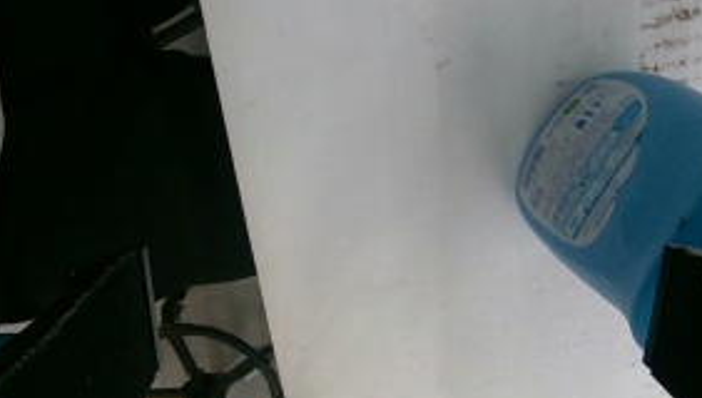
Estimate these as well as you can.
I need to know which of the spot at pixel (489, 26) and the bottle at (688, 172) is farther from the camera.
The spot at pixel (489, 26).
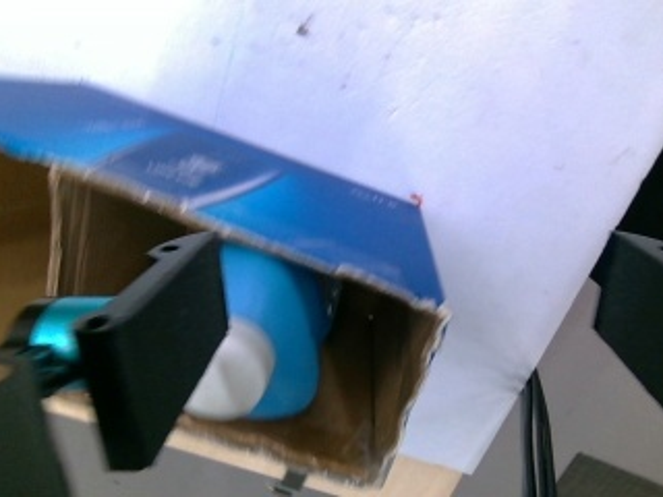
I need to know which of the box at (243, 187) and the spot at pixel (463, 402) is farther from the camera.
The spot at pixel (463, 402).
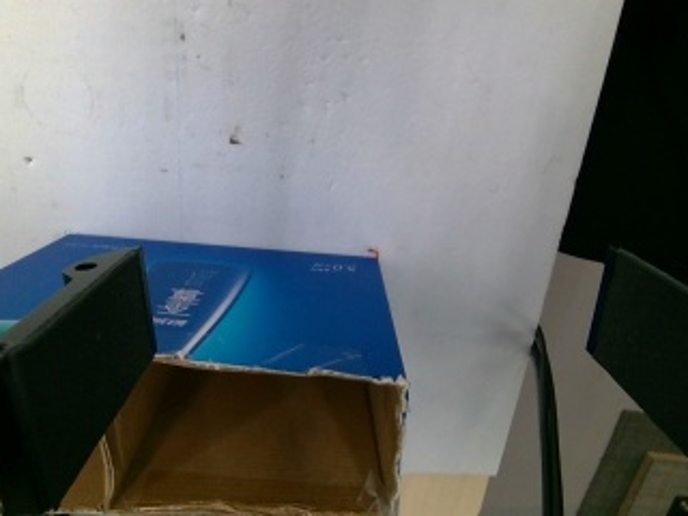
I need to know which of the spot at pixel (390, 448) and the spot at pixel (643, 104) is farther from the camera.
The spot at pixel (643, 104).
